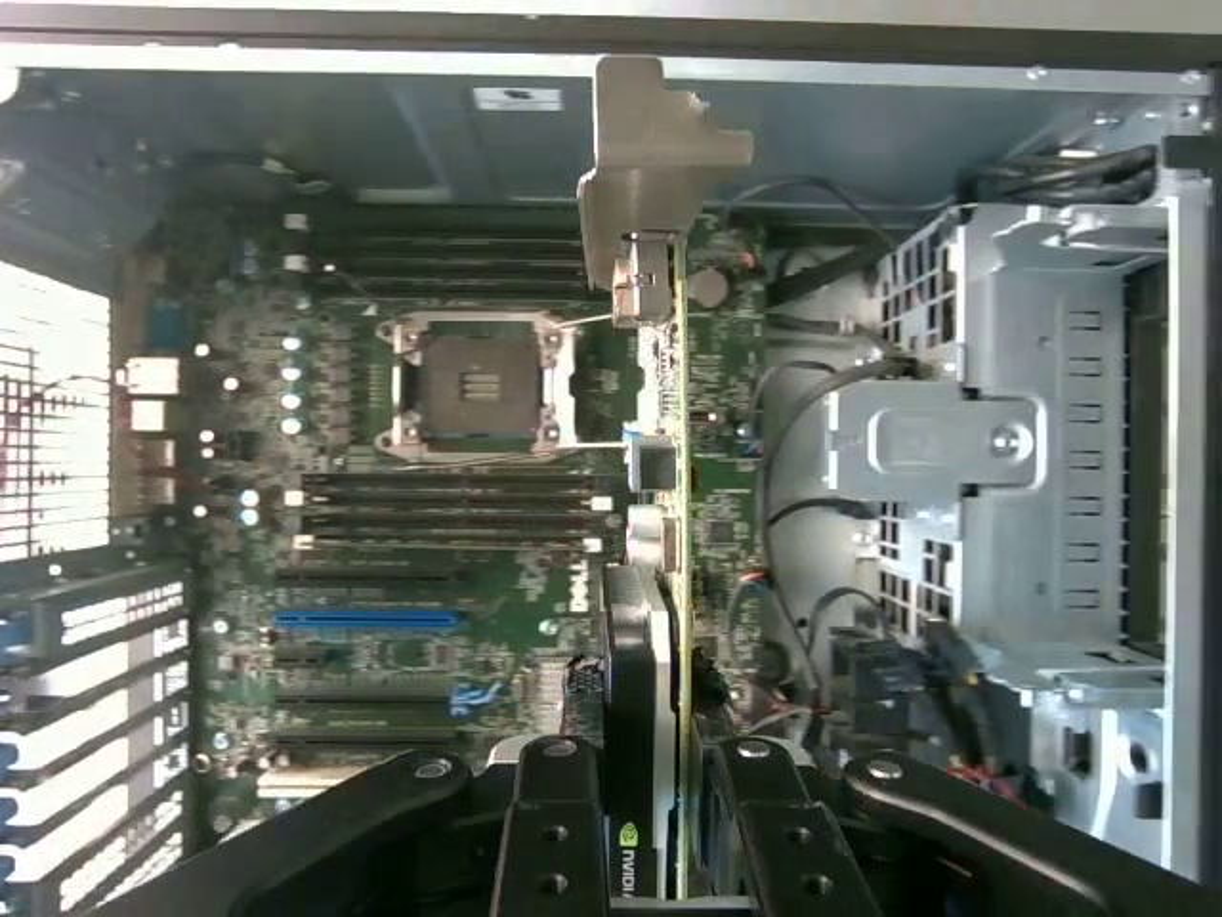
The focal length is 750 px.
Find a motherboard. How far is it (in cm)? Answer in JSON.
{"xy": [417, 421], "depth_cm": 37.5}
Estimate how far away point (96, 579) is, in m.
0.31
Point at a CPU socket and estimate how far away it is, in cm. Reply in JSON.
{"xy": [482, 377], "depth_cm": 37.7}
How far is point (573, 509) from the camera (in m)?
0.38
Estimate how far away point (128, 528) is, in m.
0.35
